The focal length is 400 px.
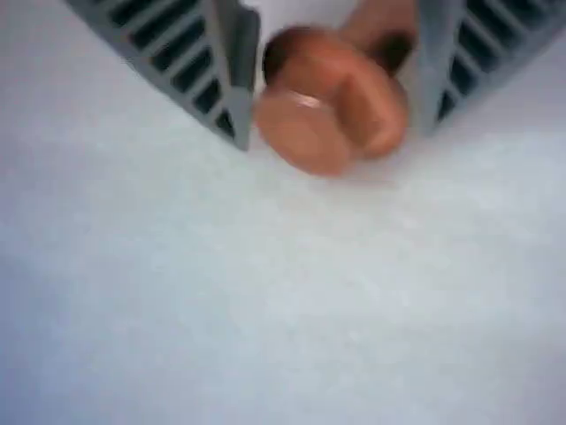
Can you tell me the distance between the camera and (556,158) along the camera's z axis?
14.6cm

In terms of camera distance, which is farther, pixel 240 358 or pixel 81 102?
pixel 240 358

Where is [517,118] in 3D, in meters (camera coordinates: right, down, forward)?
(0.080, -0.032, 0.137)

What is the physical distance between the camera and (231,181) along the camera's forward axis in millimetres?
130

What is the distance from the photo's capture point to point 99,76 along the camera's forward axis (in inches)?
4.51

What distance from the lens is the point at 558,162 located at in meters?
0.147

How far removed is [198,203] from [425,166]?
3.12 inches

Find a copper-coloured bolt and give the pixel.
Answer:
(329, 105)

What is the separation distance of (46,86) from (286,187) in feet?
0.251

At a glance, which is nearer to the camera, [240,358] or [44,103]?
[44,103]

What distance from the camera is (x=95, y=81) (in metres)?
0.115

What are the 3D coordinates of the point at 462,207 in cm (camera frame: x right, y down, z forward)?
(6.7, -0.2, 15.0)

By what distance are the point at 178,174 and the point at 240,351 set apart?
7.8 cm

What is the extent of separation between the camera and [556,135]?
14.3 cm

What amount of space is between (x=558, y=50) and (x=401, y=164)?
6.1 centimetres

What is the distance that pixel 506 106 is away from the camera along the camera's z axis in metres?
0.135

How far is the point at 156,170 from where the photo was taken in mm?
125
